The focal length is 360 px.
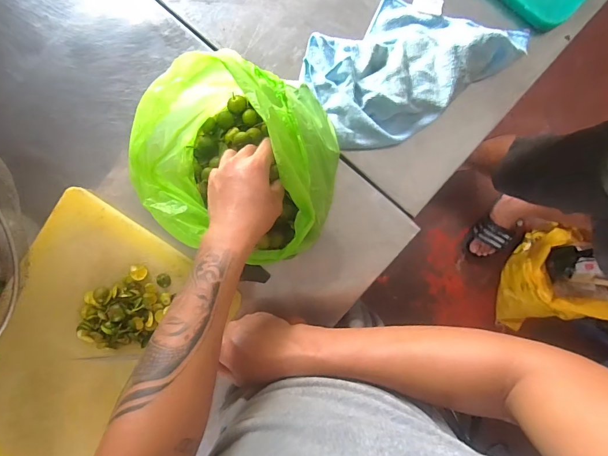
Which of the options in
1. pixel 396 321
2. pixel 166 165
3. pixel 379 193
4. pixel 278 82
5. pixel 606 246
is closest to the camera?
pixel 278 82

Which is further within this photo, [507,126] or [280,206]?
[507,126]

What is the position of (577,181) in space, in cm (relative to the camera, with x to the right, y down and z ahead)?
(50.9, -8.7, 73.6)

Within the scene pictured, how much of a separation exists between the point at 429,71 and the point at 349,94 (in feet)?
0.38

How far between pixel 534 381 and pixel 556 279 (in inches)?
37.01

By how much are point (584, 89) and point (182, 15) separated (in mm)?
1461

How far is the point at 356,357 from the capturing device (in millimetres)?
385

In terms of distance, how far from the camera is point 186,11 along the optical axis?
0.51 meters

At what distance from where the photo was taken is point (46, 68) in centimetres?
50.6

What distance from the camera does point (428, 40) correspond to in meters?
0.52

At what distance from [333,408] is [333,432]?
6.6cm

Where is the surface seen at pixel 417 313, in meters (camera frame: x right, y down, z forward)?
(0.403, 0.310, 1.359)

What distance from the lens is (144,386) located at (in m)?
0.29

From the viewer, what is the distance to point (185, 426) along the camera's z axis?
29.2cm

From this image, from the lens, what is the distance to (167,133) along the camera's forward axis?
475 mm

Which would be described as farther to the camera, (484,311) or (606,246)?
(484,311)

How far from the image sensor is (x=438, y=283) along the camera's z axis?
1357mm

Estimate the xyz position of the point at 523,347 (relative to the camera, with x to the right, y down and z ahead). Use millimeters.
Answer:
(196, 108, 348)

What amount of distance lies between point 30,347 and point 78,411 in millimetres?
122

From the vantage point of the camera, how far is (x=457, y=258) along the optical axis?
1349 millimetres

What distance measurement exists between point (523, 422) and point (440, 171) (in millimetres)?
332

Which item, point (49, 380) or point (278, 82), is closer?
point (278, 82)

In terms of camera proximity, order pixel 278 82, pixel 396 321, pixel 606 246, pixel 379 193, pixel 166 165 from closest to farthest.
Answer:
pixel 278 82 → pixel 166 165 → pixel 379 193 → pixel 606 246 → pixel 396 321
